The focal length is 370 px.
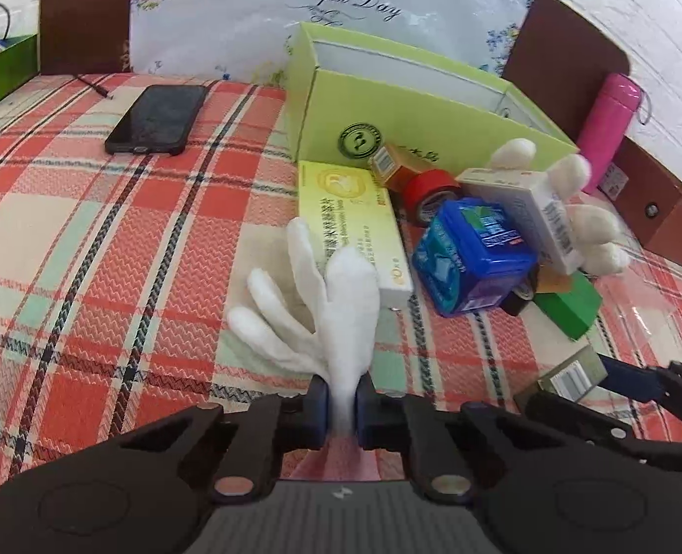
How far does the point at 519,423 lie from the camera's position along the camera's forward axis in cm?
7.9

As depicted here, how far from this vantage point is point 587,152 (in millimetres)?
430

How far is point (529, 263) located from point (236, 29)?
1.338 feet

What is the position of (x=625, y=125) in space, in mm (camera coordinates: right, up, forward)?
(411, 224, 380)

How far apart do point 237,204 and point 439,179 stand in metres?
0.146

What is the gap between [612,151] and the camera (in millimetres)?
414

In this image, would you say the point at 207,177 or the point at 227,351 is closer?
the point at 227,351

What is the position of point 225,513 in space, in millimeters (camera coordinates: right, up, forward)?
(-20, -40, 51)

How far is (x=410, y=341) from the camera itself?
20.8cm

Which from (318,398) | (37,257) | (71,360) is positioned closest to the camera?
(318,398)

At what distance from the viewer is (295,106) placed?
29.3 centimetres

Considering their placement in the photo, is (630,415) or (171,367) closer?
(171,367)

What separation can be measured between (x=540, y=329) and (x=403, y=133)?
18.7 centimetres

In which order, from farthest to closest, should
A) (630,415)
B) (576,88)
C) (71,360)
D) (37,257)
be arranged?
1. (576,88)
2. (630,415)
3. (37,257)
4. (71,360)

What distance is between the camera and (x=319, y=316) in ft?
0.496

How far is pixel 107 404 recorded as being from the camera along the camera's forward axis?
138 mm

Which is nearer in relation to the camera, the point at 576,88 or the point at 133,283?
the point at 133,283

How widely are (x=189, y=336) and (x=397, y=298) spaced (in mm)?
118

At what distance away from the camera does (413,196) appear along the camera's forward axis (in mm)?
263

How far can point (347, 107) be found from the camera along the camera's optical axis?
25.3 cm

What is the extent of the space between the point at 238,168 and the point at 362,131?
0.330ft

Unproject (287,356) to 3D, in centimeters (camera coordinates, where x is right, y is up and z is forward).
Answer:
(-2.5, -3.7, 16.8)

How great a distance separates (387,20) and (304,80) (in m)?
0.195
